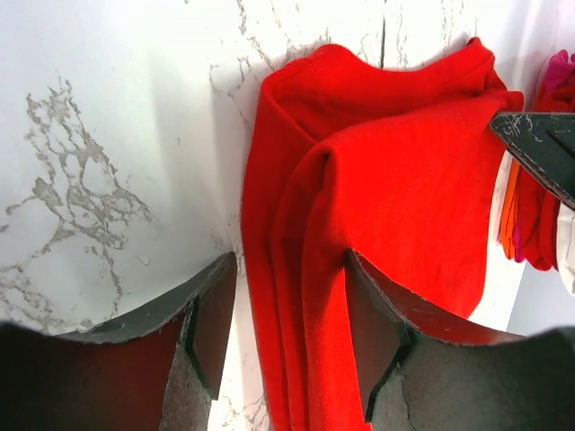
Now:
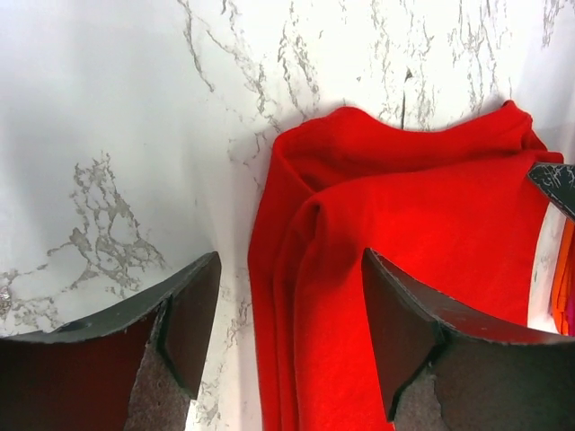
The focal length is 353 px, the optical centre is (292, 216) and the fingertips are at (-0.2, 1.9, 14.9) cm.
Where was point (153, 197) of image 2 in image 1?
[129, 136]
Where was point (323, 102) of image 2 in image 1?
[307, 25]
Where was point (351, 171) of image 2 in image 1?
[336, 116]
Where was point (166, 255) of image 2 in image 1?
[151, 205]
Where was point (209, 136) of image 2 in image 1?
[188, 61]
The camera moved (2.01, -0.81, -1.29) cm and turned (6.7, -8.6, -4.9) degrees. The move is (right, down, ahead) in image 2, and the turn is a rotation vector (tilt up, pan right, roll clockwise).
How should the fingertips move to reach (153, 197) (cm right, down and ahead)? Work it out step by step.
In image 1: (129, 136)
Lens distortion: small
Without the rotation = (129, 136) rotated by (-6.7, 8.6, 4.9) degrees = (197, 171)
Parallax in x = 197 - 153 = 44 px
Pixels from centre = 197 - 292 = -95 px
Depth = (focal length × move right - pixels from centre × move ahead) / parallax = (353 × 2.01 - (-95) × (-1.29)) / 44 = (709.53 - 122.55) / 44 = 586.98 / 44 = 13.3 cm
Right of the camera = (x - centre x) × depth / focal length = (153 - 292) × 13.3 / 353 = -5.2 cm
Down from the camera = (y - centre y) × depth / focal length = (197 - 216) × 13.3 / 353 = -0.7 cm
Offset = (right, down, depth) - fingertips = (-5.2, -0.7, 13.3) - (-0.2, 1.9, 14.9) = (-5.0, -2.6, -1.6) cm
If I closed now, would that point be between the fingertips? no
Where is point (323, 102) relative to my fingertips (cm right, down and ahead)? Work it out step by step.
In image 1: (307, 25)
Lens distortion: small
Without the rotation = (307, 25) rotated by (-6.7, 8.6, 4.9) degrees = (373, 76)
Parallax in x = 373 - 323 = 50 px
Pixels from centre = 373 - 292 = 81 px
Depth = (focal length × move right - pixels from centre × move ahead) / parallax = (353 × 2.01 - 81 × (-1.29)) / 50 = (709.53 - (-104.49)) / 50 = 814.02 / 50 = 16.3 cm
Right of the camera = (x - centre x) × depth / focal length = (323 - 292) × 16.3 / 353 = 1.4 cm
Down from the camera = (y - centre y) × depth / focal length = (102 - 216) × 16.3 / 353 = -5.3 cm
Offset = (right, down, depth) - fingertips = (1.4, -5.3, 16.3) - (-0.2, 1.9, 14.9) = (1.6, -7.2, 1.4) cm
If I closed now, would that point be between the fingertips? no
